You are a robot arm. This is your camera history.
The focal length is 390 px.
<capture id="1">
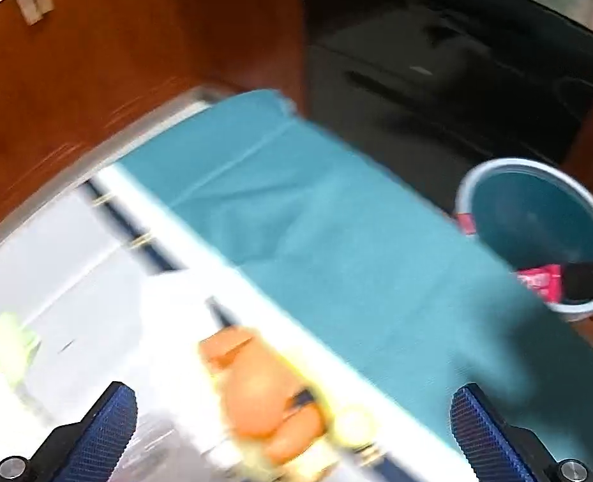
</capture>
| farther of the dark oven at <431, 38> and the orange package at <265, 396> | the dark oven |
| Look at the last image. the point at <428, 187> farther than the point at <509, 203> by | 31.5 cm |
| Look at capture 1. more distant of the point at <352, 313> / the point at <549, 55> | the point at <549, 55> |
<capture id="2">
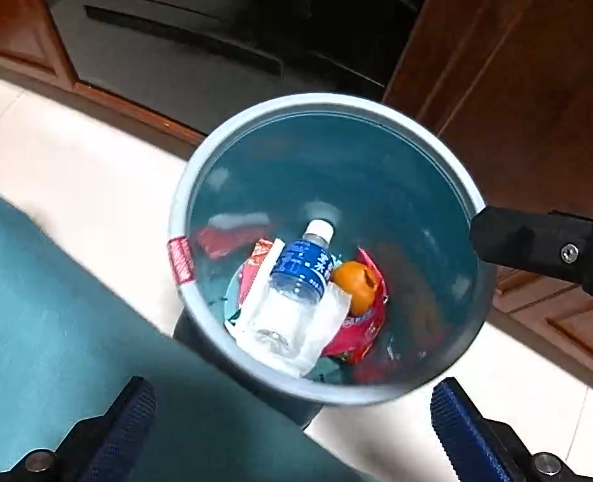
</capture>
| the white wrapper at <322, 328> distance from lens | 43.2 cm |
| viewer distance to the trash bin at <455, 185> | 30.1 cm |
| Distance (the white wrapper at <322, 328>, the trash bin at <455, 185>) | 22.0 cm |
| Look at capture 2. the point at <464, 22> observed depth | 27.9 cm |
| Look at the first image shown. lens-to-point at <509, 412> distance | 23.7 cm |
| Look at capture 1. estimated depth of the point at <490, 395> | 24.7 cm |
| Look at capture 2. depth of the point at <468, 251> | 29.3 cm |
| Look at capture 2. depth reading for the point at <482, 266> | 26.8 cm |
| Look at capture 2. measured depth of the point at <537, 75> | 28.0 cm |
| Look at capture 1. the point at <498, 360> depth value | 26.2 cm |
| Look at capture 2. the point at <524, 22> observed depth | 24.6 cm |
